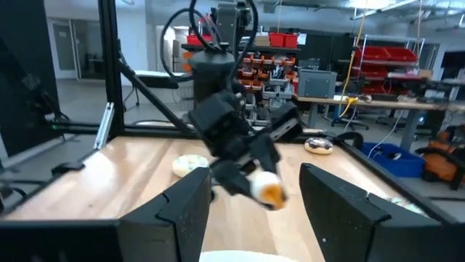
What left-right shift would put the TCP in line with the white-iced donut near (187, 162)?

0.112 m to the left

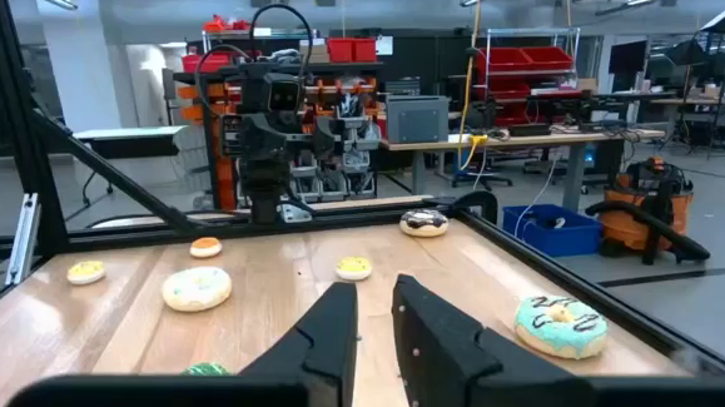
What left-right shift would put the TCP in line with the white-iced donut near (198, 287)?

0.172 m to the left

